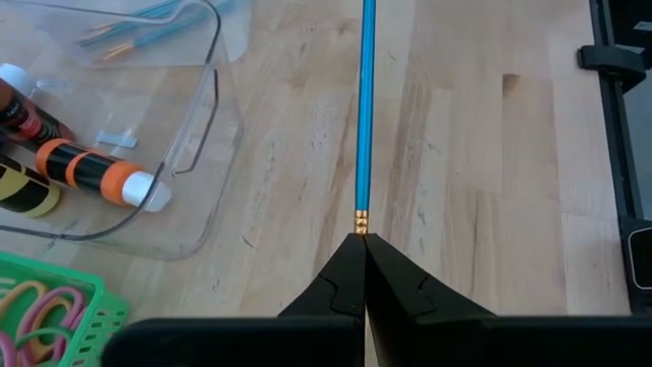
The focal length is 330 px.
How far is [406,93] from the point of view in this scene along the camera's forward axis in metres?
0.315

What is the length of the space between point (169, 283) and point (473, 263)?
0.763 feet

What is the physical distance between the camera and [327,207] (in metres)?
0.271

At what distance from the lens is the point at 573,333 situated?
0.035 meters

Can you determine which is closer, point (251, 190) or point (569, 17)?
point (251, 190)

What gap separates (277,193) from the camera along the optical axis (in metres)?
0.277

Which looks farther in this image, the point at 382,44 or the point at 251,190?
the point at 382,44

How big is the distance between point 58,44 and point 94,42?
5.0 centimetres

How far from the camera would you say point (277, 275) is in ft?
0.822

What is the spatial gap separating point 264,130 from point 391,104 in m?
0.121

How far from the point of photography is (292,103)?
1.024ft

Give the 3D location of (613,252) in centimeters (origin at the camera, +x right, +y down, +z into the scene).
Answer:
(22.2, 5.1, 25.4)

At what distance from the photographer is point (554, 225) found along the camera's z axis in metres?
0.263

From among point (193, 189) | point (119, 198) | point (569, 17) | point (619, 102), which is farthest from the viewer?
point (569, 17)

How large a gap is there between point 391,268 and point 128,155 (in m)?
0.292

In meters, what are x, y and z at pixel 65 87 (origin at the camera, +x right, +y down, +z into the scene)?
(-0.261, -0.099, 0.324)

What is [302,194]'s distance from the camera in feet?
0.905

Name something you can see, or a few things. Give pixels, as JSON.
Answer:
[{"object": "gold ferrule", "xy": [362, 220]}]
